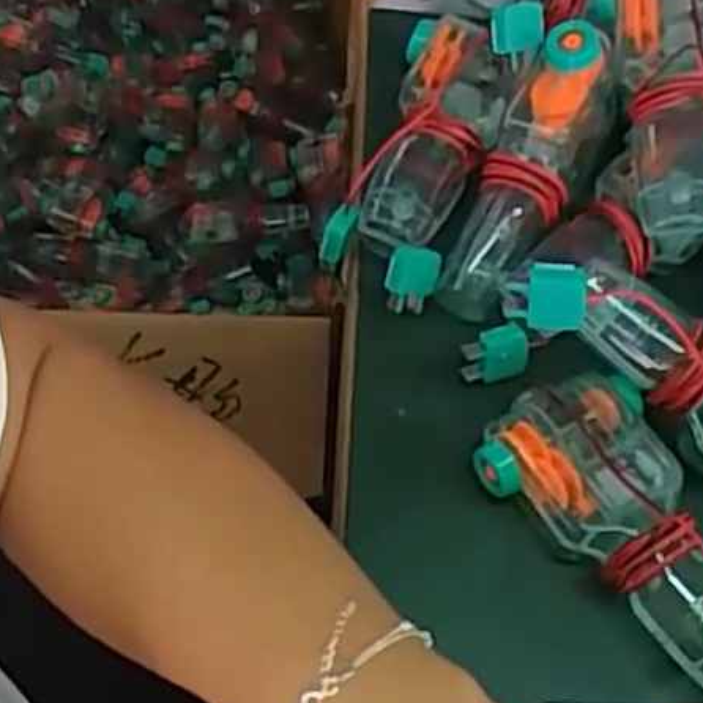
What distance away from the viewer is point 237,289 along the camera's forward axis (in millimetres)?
1031

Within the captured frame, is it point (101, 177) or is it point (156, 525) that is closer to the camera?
point (156, 525)

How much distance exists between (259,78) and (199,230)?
0.195 meters

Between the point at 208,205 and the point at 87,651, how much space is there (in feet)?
2.050

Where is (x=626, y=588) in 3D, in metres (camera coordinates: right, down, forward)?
(0.095, 0.082, 0.365)

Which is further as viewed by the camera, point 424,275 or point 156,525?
point 424,275

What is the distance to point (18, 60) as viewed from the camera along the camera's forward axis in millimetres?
1064

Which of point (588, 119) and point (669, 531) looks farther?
point (588, 119)

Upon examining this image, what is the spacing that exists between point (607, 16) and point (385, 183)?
0.119m

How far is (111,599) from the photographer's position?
0.309 meters

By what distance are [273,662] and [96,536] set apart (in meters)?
0.066

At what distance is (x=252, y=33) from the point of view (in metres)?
1.113

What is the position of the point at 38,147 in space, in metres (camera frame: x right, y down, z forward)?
(-0.311, -0.203, 1.037)

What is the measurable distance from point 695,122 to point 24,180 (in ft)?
2.530

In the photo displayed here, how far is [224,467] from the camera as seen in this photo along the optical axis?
316mm

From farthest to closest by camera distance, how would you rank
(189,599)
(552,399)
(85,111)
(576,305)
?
(85,111) → (552,399) → (576,305) → (189,599)

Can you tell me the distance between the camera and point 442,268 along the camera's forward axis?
1.368 feet

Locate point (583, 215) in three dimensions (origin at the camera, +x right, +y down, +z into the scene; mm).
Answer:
(93, -54, 428)

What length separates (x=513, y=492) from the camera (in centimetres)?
38.3

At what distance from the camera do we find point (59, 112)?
3.373ft

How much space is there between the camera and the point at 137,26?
1073mm

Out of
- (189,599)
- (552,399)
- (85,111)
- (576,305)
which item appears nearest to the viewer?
(189,599)

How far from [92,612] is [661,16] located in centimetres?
31.6
